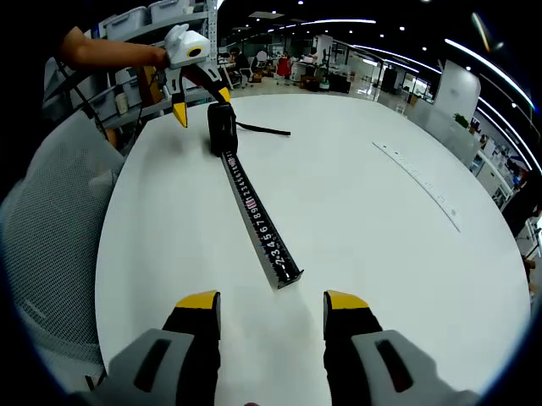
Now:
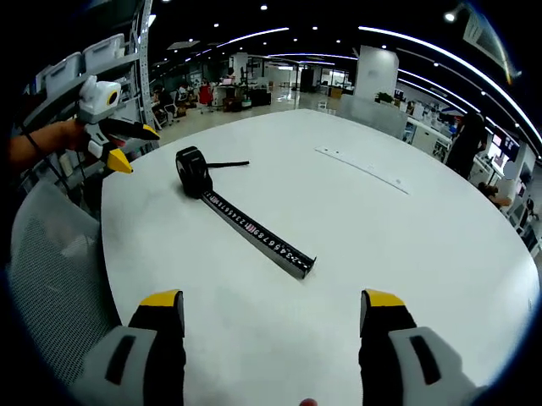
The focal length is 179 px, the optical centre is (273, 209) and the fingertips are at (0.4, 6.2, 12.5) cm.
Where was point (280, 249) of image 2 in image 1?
[269, 241]
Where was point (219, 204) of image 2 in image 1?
[234, 167]
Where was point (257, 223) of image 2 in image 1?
[259, 201]
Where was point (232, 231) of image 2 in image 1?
[233, 200]
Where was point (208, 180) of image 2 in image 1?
[234, 140]
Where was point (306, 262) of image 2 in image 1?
[290, 271]
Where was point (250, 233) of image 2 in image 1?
[246, 210]
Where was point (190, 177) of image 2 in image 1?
[219, 132]
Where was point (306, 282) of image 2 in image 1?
[280, 294]
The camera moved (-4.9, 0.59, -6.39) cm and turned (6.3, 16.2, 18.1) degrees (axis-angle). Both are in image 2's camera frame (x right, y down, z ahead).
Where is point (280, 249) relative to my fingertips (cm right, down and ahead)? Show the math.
In image 1: (269, 241)
Lens distortion: small
Corrected for the turn = (269, 241) rotated by (-6.3, -16.2, -18.1) degrees = (231, 271)
Parallax in x = 231 - 280 = -49 px
Pixels from centre = 231 - 273 = -42 px
Depth = (focal length * move right - pixels from centre * move ahead) / parallax = (179 * (-4.9) - (-42) * (-6.39)) / (-49) = (-877.1 - 268.38) / (-49) = -1145.48 / (-49) = 23.4 cm
Right of the camera: about 1.0 cm
Down from the camera: about 5.4 cm
Offset = (right, down, depth) - fingertips = (1.0, 5.4, 23.4) - (0.4, 6.2, 12.5) = (0.6, -0.8, 10.9) cm
Between the fingers? no
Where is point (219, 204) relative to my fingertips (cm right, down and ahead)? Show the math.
In image 1: (234, 167)
Lens distortion: small
Corrected for the turn = (234, 167) rotated by (-6.3, -16.2, -18.1) degrees = (168, 207)
Parallax in x = 168 - 219 = -51 px
Pixels from centre = 168 - 273 = -105 px
Depth = (focal length * move right - pixels from centre * move ahead) / parallax = (179 * (-4.9) - (-105) * (-6.39)) / (-51) = (-877.1 - 670.95) / (-51) = -1548.05 / (-51) = 30.4 cm
Right of the camera: about -9.4 cm
Down from the camera: about -0.9 cm
Offset = (right, down, depth) - fingertips = (-9.4, -0.9, 30.4) - (0.4, 6.2, 12.5) = (-9.8, -7.1, 17.9) cm
Between the fingers? no
